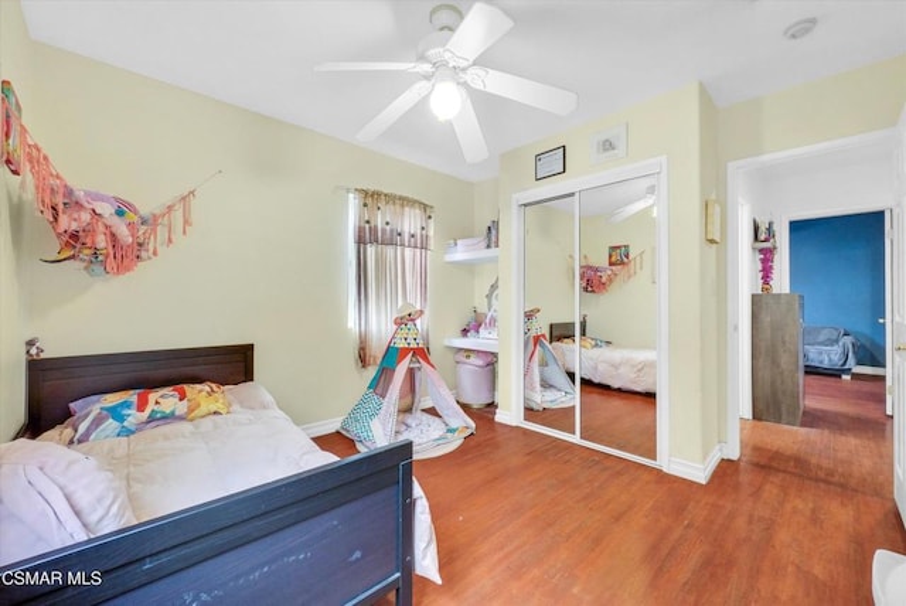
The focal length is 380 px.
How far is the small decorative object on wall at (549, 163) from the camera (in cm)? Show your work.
Opposite edges: (564, 145), (536, 181)
True size ≈ 39.0 cm
Size in pixels = √((564 − 536)² + (181 − 145)²) = 46 px
Depth = focal length × true size ÷ size in pixels = 380 × 39.0 ÷ 46 = 322.2 cm
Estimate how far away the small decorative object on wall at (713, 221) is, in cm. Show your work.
Opposite edges: (713, 198), (713, 244)
True size ≈ 30.3 cm
Size in pixels = 244 − 198 = 46 px
Depth = focal length × true size ÷ size in pixels = 380 × 30.3 ÷ 46 = 250.3 cm
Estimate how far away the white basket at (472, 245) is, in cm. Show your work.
Opposite edges: (455, 245), (485, 242)
True size ≈ 32.6 cm
Size in pixels = √((485 − 455)² + (245 − 242)²) = 30 px
Depth = focal length × true size ÷ size in pixels = 380 × 32.6 ÷ 30 = 412.9 cm
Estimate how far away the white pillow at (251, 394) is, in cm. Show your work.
Opposite edges: (224, 387), (278, 408)
True size ≈ 37.4 cm
Size in pixels = √((278 − 224)² + (408 − 387)²) = 58 px
Depth = focal length × true size ÷ size in pixels = 380 × 37.4 ÷ 58 = 245.0 cm
